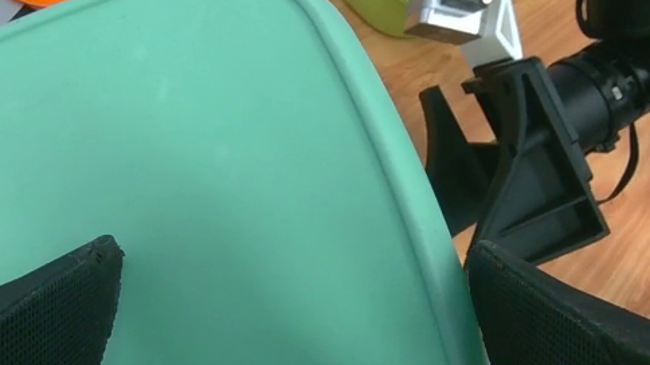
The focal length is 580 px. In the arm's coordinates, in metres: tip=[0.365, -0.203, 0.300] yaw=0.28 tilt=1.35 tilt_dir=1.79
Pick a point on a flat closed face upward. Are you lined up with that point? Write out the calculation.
Flat closed face upward: at (120, 120)
Spot straight below the gripper: (292, 250)
Offset right in the picture ≈ -0.048 m
Offset up in the picture ≈ 0.032 m
Picture right, in the arm's axes = (cos(yaw), sin(yaw)) = (cos(0.28), sin(0.28)) = (0.961, 0.276)
Picture up, in the arm's axes = (-sin(yaw), cos(yaw)) = (-0.276, 0.961)
Move = offset right · picture right + offset up · picture up = -0.048 · (0.961, 0.276) + 0.032 · (-0.276, 0.961) = (-0.055, 0.018) m
Target = tip + move = (0.365, -0.203) + (-0.055, 0.018) = (0.310, -0.185) m
Distance to move = √((-0.055)² + 0.018²) = 0.058 m
Lined up (within 0.02 m)? 0.058 ≥ 0.02, so no
